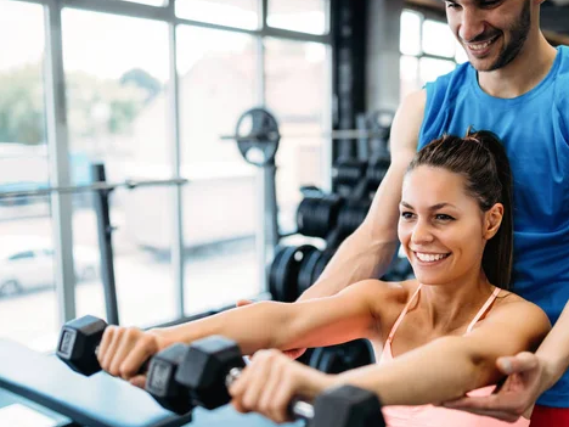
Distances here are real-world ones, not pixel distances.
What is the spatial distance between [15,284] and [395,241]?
372cm

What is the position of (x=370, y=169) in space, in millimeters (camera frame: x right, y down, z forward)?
(607, -309, 4657)

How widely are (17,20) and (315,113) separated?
3.42 m

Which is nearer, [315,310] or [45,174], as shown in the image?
[315,310]

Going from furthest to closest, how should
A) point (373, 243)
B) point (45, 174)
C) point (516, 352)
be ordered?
point (45, 174) > point (373, 243) > point (516, 352)

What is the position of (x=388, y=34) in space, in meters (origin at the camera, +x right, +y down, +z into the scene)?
(1.06, -1.83, 6.74)

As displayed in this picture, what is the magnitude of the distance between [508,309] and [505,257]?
113mm

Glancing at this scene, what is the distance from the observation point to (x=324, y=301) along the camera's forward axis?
113cm

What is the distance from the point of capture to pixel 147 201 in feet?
16.6

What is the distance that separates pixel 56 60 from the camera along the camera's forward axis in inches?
158

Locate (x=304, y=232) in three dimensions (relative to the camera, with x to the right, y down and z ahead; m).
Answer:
(0.12, 0.11, 3.83)

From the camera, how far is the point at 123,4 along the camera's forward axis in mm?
4434

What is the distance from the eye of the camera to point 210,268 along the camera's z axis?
5.89m

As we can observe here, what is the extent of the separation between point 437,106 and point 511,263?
1.05ft

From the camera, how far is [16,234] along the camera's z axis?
14.0ft

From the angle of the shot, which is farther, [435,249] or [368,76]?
[368,76]

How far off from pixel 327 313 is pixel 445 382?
1.10 ft

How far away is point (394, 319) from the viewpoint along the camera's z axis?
1190mm

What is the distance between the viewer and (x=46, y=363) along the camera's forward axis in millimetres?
2508

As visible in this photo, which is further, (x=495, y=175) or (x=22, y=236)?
(x=22, y=236)

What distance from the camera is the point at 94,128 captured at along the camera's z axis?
4.42 meters

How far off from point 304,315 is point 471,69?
54 centimetres

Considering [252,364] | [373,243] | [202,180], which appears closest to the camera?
[252,364]
